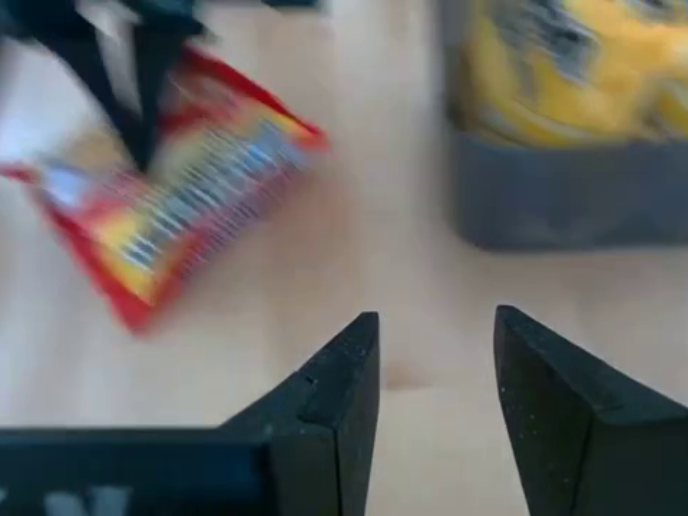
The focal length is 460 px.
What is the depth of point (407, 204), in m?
0.247
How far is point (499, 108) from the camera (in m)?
0.190
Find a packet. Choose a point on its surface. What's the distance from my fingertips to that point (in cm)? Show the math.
Where the fingertips would meet: pixel (429, 338), depth ~ 10.9 cm
Packet: pixel (146, 227), depth ~ 22.3 cm
Forward = object depth - fingertip depth = 22.3 - 10.9 = 11.4 cm
Right of the fingertips ~ -12.5 cm
Down from the fingertips ~ -3.4 cm
Straight-line distance = sqrt(forward**2 + right**2 + down**2) = sqrt(11.4**2 + (-12.5)**2 + (-3.4)**2) = 17.3 cm
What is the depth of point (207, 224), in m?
0.224
